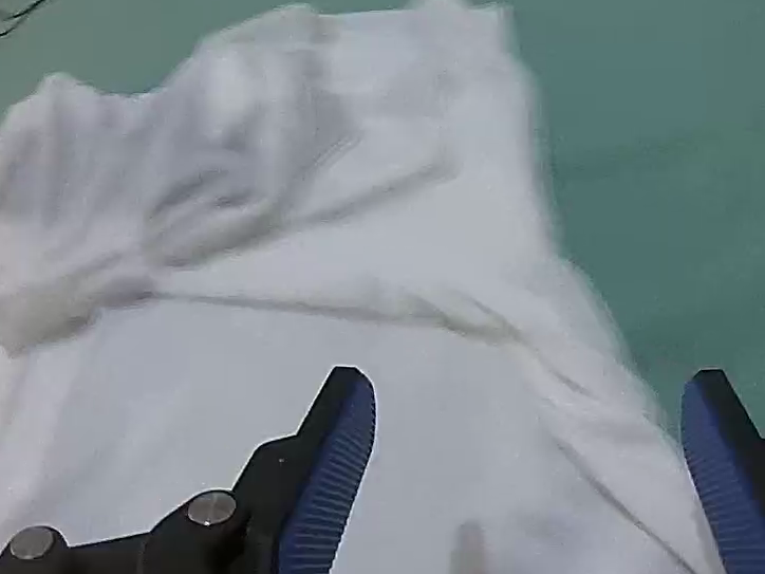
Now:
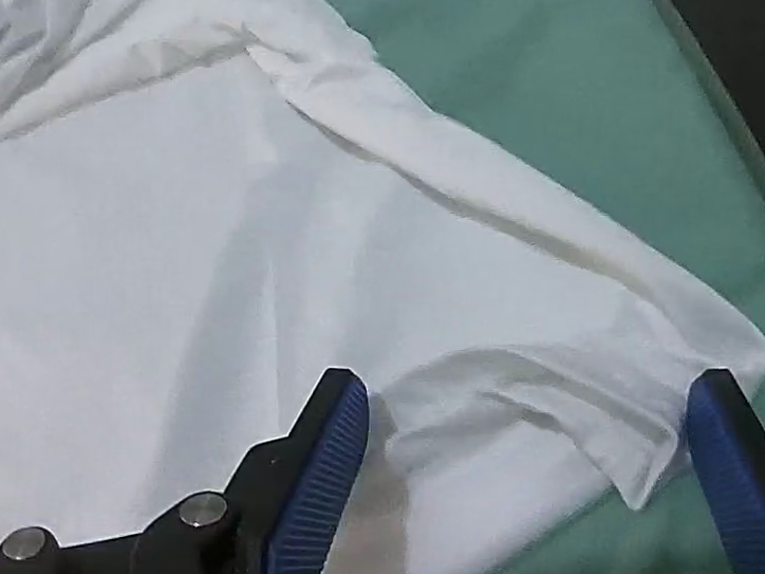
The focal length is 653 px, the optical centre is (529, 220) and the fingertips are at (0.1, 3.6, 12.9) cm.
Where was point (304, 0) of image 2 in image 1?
[580, 307]
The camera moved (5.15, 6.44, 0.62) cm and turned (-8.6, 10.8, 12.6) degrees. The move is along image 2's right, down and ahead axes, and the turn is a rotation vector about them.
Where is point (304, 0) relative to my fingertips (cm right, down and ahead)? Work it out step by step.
Match in image 1: (580, 307)
Lens distortion: too large to triangulate
Depth: about 18.8 cm
Right of the camera: about -7.1 cm
Down from the camera: about -6.9 cm
Offset = (right, down, depth) - fingertips = (-7.1, -6.9, 18.8) - (0.1, 3.6, 12.9) = (-7.2, -10.5, 5.9) cm
Would closing now pinch that exact spot? no
